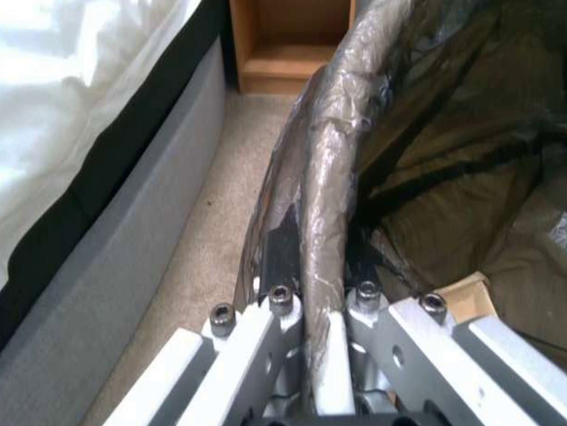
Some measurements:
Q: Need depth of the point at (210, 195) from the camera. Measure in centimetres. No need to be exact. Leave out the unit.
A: 84
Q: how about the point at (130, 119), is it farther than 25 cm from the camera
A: Yes
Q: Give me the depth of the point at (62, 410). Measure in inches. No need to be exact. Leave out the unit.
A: 18
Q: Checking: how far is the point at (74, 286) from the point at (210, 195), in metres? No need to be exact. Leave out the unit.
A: 0.42
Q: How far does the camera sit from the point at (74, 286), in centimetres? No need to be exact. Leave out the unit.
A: 46
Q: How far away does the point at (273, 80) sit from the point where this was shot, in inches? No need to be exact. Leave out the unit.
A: 44
